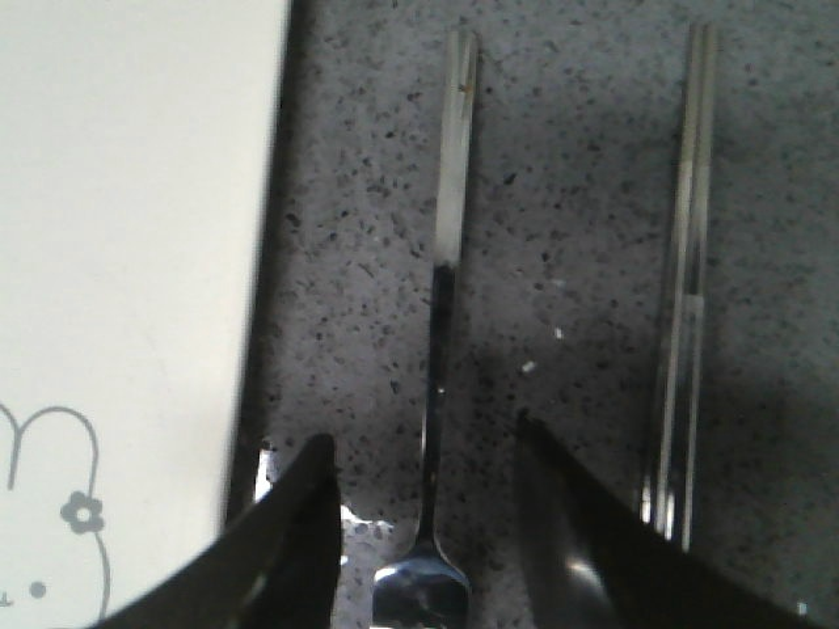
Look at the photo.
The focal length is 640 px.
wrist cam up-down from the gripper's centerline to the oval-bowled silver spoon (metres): down 0.059
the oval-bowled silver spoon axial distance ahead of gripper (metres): 0.034
